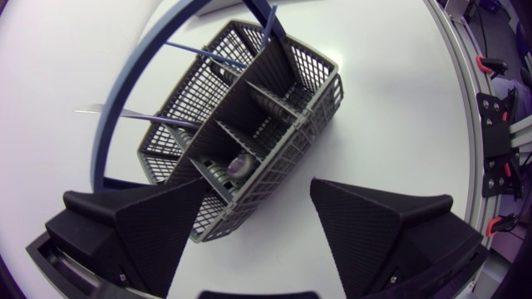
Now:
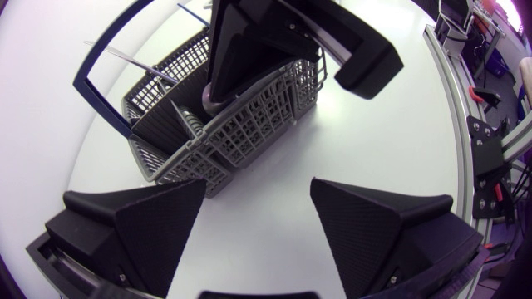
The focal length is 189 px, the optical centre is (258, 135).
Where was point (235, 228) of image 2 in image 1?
[278, 244]
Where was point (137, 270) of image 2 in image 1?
on the gripper
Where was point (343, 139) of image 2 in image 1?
[363, 150]
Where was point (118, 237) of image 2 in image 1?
on the gripper
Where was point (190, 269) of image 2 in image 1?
[246, 281]
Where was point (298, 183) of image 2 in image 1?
hidden
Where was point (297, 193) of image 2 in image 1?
hidden
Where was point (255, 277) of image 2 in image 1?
[301, 278]
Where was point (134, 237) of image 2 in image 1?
on the gripper
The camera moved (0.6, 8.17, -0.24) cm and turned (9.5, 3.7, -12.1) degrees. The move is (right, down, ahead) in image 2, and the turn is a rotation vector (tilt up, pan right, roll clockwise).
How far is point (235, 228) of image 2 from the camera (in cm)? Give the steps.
In image 1: (278, 244)
Lens distortion: too large to triangulate
Estimated depth ≈ 21.7 cm
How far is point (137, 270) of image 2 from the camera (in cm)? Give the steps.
In image 1: it moves with the camera, so can't triangulate
Estimated depth ≈ 4.1 cm
